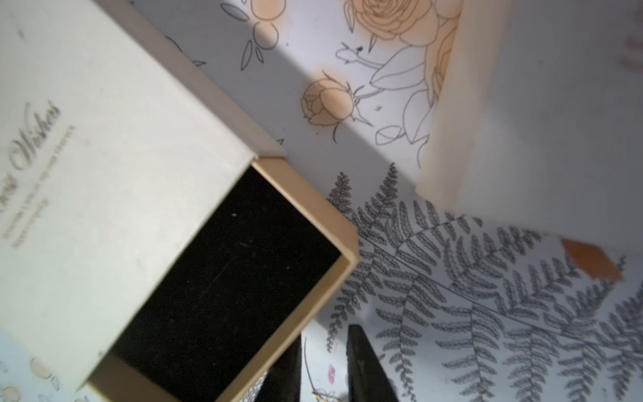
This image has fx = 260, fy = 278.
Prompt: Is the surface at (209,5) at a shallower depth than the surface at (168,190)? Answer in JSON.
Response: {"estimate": false}

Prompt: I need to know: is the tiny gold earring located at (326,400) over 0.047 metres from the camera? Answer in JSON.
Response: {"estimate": true}

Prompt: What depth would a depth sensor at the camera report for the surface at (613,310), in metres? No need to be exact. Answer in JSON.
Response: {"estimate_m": 0.10}

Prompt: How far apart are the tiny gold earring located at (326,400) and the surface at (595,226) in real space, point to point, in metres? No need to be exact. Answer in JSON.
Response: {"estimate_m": 0.11}

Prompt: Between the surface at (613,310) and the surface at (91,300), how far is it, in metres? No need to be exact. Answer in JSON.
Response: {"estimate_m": 0.18}

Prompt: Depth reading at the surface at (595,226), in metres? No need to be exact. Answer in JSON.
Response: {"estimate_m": 0.06}

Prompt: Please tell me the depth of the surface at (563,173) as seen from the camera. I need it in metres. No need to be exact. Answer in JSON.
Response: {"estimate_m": 0.06}

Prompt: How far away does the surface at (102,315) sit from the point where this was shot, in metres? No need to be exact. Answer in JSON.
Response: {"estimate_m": 0.08}

